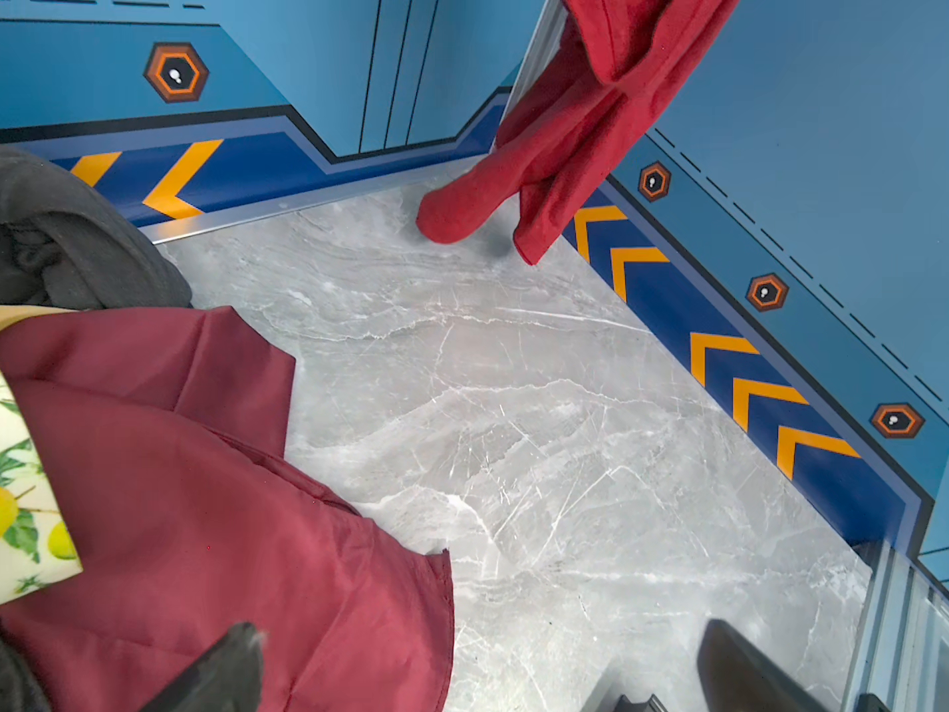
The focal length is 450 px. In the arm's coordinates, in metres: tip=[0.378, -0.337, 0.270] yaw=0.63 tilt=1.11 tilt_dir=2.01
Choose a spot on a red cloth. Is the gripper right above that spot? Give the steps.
Red cloth: at (213, 539)
Spot straight below the gripper: (346, 701)
Error right in the picture ~ -0.089 m
Error up in the picture ~ 0.068 m
Picture right, in the arm's axes = (cos(yaw), sin(yaw)) = (cos(0.63), sin(0.63)) = (0.808, 0.589)
Picture up, in the arm's axes = (-sin(yaw), cos(yaw)) = (-0.589, 0.808)
Move = error right * picture right + error up * picture up = -0.089 * (0.808, 0.589) + 0.068 * (-0.589, 0.808) = (-0.112, 0.003) m
New position = tip + move = (0.378, -0.337) + (-0.112, 0.003) = (0.266, -0.334) m
Distance to move = sqrt((-0.112)**2 + 0.003**2) = 0.112 m
Lined up (within 0.02 m)? 0.112 >= 0.02, so no
